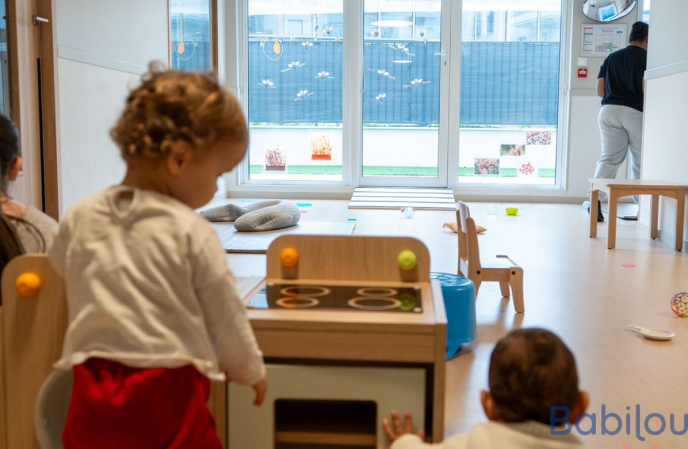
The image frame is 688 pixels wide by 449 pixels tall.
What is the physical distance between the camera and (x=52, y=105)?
3.94 meters

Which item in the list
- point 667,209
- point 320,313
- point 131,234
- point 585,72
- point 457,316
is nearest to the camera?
point 131,234

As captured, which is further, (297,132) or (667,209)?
(297,132)

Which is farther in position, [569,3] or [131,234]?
[569,3]

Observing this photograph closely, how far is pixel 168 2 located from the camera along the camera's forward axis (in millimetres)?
5727

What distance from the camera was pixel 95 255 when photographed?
1123 millimetres

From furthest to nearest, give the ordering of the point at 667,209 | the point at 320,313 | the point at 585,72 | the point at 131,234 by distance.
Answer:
the point at 585,72 > the point at 667,209 > the point at 320,313 > the point at 131,234

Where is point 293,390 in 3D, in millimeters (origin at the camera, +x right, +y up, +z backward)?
(-93, -307, -1418)

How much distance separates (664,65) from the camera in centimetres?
504

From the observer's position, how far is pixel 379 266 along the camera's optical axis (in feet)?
5.42

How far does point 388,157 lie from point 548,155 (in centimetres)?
156

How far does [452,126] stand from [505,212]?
51.9 inches

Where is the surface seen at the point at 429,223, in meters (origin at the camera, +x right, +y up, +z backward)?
(0.63, 0.01, -5.68)

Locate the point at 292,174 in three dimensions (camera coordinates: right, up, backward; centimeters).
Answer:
(-52, 51, -770)

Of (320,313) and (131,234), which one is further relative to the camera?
(320,313)

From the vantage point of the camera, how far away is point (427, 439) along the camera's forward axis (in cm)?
142

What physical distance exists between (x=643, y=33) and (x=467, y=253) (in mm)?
3484

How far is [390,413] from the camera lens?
140 centimetres

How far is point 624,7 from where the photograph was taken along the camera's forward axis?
7027 millimetres

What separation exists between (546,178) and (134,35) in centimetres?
420

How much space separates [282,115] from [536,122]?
247cm

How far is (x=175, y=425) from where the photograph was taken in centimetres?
116

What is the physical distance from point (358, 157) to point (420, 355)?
628 cm
